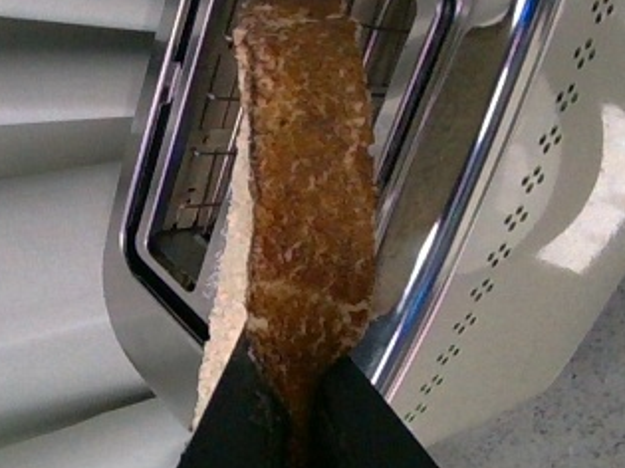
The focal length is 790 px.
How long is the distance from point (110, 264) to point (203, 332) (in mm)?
65

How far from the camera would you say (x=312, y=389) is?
86mm

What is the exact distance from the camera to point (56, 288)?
40.4cm

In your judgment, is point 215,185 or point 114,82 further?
point 114,82

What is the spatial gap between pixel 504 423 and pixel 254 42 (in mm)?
384

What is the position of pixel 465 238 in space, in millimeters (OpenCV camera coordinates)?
(44, 1, 240)

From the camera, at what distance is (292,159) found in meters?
0.088

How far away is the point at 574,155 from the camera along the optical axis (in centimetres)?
26.3

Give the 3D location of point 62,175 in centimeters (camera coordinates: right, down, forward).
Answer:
(-13.1, -3.0, 40.1)

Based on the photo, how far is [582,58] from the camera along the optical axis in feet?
0.771

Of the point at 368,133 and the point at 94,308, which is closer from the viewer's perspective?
the point at 368,133

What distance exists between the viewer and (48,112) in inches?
14.22

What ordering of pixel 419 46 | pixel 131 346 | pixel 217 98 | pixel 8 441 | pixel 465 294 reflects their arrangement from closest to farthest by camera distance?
1. pixel 419 46
2. pixel 465 294
3. pixel 217 98
4. pixel 131 346
5. pixel 8 441

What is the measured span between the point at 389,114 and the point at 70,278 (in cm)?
23.3

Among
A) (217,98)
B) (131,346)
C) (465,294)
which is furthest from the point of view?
(131,346)

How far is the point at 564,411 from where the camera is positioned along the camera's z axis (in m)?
0.416

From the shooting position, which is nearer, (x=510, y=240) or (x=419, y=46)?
(x=419, y=46)

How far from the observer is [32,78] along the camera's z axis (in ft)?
1.163

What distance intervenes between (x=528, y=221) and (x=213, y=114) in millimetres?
121

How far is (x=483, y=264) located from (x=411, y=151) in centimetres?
4.6

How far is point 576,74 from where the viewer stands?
237 mm

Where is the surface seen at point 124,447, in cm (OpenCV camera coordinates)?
(-12.6, 14.2, 52.6)
